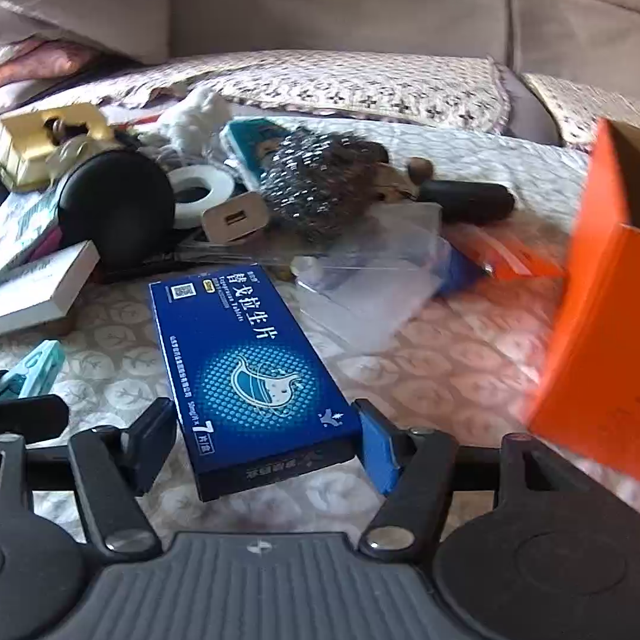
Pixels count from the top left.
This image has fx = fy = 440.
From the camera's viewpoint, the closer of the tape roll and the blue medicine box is the blue medicine box.
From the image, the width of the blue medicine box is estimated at 0.048 metres.
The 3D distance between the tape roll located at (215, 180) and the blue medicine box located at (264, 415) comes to 0.237 metres.
